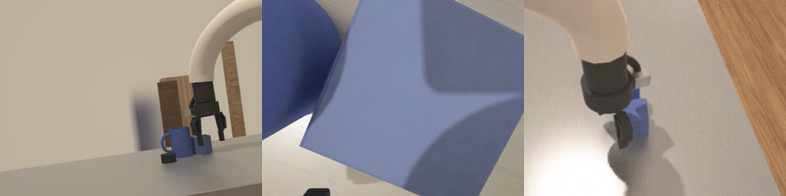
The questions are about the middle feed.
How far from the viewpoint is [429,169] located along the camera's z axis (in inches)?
2.65

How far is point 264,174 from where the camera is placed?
0.128 m

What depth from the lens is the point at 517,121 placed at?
0.065 metres

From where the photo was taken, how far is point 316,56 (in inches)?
3.18

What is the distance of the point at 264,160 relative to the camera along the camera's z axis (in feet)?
0.415

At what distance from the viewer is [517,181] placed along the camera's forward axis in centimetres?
12.4

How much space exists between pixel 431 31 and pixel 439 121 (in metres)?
0.025

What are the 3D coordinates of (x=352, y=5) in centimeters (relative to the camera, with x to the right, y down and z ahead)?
(-1.9, -4.4, 11.3)

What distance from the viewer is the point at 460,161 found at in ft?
0.218

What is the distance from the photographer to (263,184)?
0.422 feet

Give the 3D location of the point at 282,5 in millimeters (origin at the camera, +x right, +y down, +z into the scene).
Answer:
(-28, -24, 62)

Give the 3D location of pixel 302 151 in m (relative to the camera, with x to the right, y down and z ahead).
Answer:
(-0.047, 0.028, 0.125)

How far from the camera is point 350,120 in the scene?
0.215 feet
